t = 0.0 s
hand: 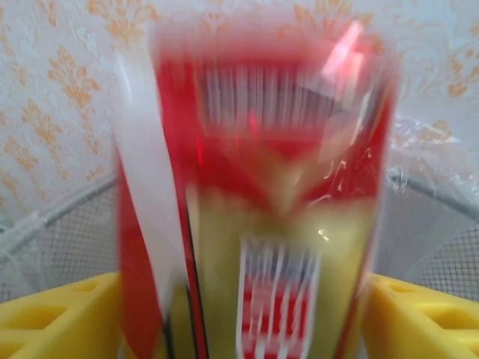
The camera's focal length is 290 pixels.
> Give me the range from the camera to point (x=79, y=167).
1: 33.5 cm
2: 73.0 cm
1
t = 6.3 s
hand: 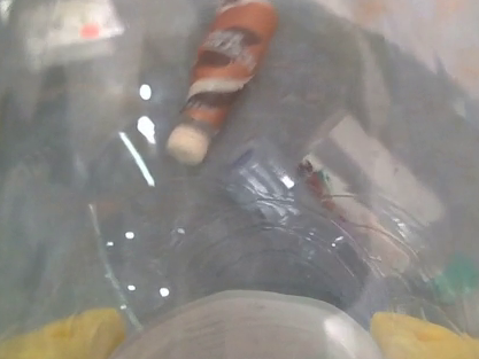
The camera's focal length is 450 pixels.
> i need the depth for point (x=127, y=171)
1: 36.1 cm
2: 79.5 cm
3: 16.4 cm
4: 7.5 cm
1
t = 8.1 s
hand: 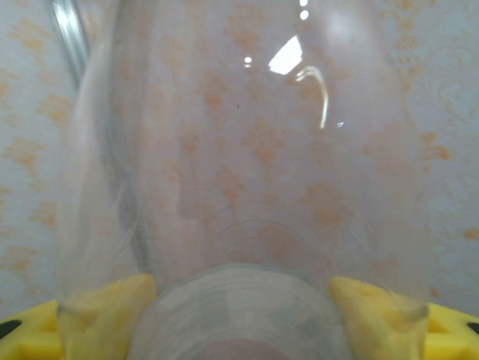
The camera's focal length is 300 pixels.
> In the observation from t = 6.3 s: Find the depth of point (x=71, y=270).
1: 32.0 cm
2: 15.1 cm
1
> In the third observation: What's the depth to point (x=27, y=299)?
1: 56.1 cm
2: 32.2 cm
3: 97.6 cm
1
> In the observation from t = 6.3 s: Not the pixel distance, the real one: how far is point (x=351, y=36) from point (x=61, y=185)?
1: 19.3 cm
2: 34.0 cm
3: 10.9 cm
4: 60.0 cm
2
